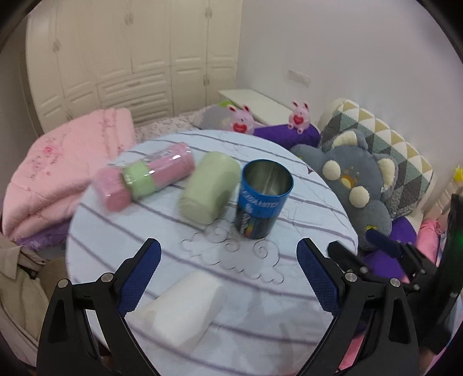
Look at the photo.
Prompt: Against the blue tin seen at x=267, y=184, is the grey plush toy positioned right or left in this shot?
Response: Right.

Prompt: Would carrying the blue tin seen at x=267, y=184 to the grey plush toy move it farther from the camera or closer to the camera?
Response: Farther.

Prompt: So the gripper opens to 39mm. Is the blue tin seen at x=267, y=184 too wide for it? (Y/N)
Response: Y.

